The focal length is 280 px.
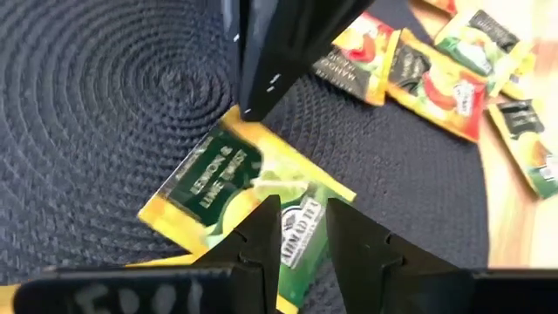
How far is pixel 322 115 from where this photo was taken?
16.5cm

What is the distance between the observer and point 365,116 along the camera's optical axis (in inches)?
6.98

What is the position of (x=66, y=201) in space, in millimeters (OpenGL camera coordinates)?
(-85, -17, -111)

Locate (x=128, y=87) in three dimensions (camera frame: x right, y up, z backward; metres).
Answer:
(-0.073, 0.035, -0.135)

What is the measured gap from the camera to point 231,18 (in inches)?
4.51

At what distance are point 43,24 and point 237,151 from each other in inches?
4.30

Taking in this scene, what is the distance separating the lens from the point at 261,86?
121mm

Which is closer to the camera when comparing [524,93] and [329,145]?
[329,145]

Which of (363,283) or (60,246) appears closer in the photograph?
(363,283)

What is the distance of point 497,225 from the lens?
179 millimetres

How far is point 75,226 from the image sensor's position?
109mm

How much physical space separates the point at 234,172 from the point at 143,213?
4.2 centimetres

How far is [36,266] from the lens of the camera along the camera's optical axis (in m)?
0.101

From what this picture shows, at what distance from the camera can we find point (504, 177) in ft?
0.647

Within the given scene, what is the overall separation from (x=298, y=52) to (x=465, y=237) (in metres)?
0.147

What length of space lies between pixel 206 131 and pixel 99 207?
0.055 metres

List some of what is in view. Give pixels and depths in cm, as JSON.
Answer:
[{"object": "yellow-green tea sachet", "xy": [235, 183], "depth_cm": 13.1}]

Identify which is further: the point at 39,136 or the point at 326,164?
the point at 326,164
